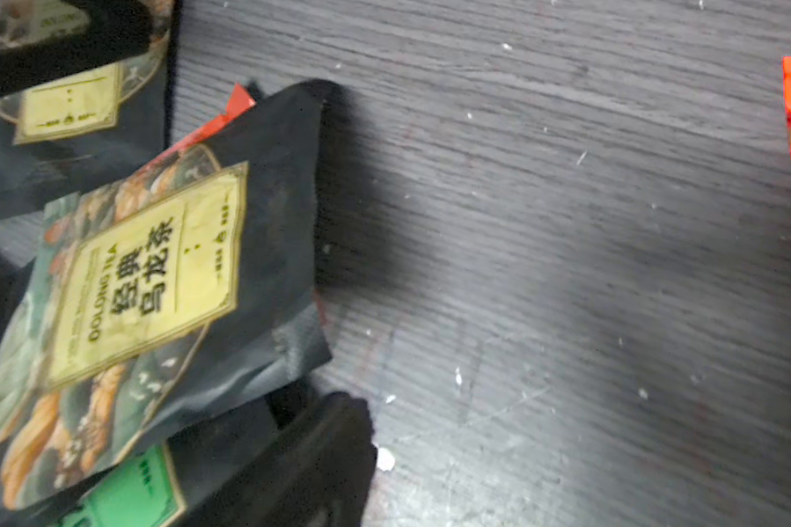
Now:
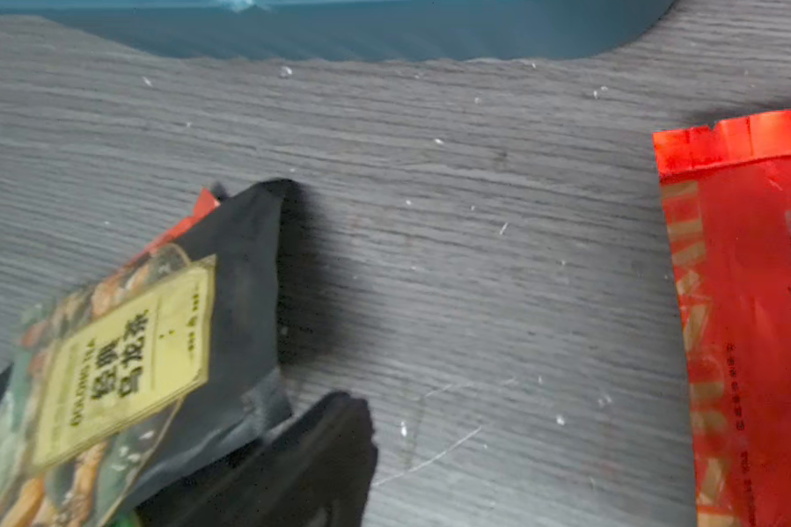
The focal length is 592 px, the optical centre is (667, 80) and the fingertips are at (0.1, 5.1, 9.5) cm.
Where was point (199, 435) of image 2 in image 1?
[226, 373]
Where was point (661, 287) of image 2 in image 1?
[776, 249]
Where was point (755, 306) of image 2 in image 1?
out of view
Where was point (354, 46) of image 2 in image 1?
out of view
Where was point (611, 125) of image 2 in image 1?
[721, 44]
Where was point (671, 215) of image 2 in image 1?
out of view
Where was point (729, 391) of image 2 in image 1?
out of view
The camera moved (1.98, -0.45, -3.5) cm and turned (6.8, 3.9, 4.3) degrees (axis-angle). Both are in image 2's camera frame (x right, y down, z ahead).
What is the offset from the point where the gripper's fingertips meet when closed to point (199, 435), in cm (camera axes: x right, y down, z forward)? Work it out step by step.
Same point in image 1: (226, 373)
Lens distortion: small
With the camera's turn undone = (226, 373) rotated by (-6.8, -3.9, -4.3) degrees = (152, 527)
Disparity in y = 527 - 435 = 92 px
Pixels from centre = 527 - 80 = 447 px
Depth = (focal length · move down - pixels from centre · move ahead) / disparity = (592 · (-0.45) - 447 · (-3.5)) / 92 = (-266.4 - (-1564.5)) / 92 = 1298.1 / 92 = 14.1 cm
Right of the camera ≈ -11.2 cm
Down from the camera ≈ 8.0 cm
Offset = (right, down, depth) - fingertips = (-11.2, 8.0, 14.1) - (0.1, 5.1, 9.5) = (-11.3, 2.9, 4.6) cm
If I closed now, would that point be between the fingertips? no
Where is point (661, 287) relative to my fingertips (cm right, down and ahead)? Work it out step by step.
Same point in image 1: (776, 249)
Lens distortion: small
With the camera's turn undone = (776, 249) rotated by (-6.8, -3.9, -4.3) degrees = (754, 318)
Disparity in x = 754 - 661 = 93 px
Pixels from centre = 754 - 667 = 87 px
Depth = (focal length · move right - pixels from centre · move ahead) / disparity = (592 · 1.98 - 87 · (-3.5)) / 93 = (1172.16 - (-304.5)) / 93 = 1476.66 / 93 = 15.9 cm
Right of the camera ≈ -0.2 cm
Down from the camera ≈ 5.1 cm
Offset = (right, down, depth) - fingertips = (-0.2, 5.1, 15.9) - (0.1, 5.1, 9.5) = (-0.3, 0.0, 6.4) cm
If I closed now, would that point be between the fingertips? no
